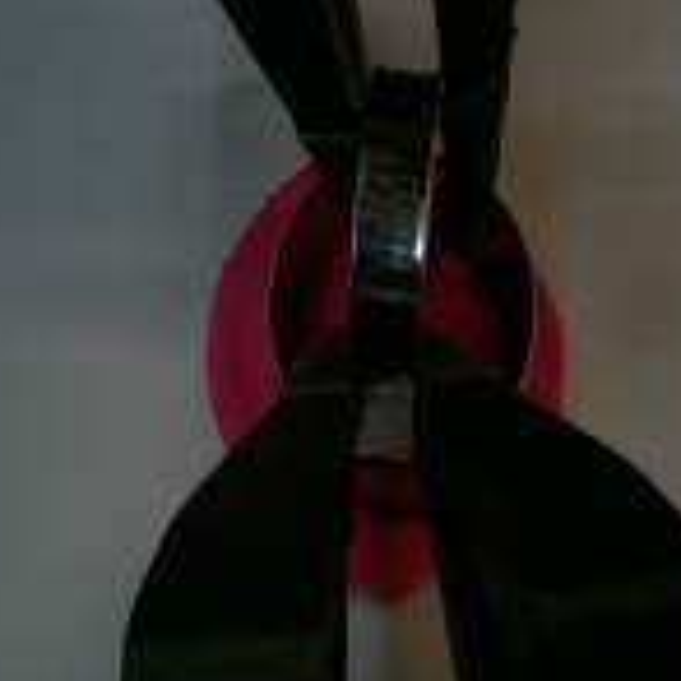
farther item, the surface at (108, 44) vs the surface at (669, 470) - The surface at (108, 44).
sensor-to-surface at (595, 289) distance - 15.7 centimeters.
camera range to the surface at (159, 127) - 17.3 centimeters.
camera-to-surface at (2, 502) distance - 15.5 centimeters.
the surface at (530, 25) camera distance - 17.3 centimeters.
